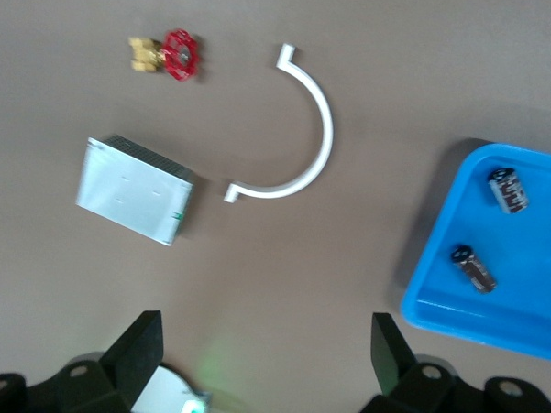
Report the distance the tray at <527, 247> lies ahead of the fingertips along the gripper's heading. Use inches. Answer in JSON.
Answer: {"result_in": 11.2}
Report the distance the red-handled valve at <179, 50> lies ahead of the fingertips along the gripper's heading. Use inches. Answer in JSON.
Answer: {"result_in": 8.8}
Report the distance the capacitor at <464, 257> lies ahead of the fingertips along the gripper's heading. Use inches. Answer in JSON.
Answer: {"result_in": 10.7}
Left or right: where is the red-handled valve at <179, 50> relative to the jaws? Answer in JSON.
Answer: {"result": "left"}
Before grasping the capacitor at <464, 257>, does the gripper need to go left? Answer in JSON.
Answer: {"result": false}
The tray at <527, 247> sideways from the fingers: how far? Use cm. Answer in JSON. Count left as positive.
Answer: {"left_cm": -31.5}
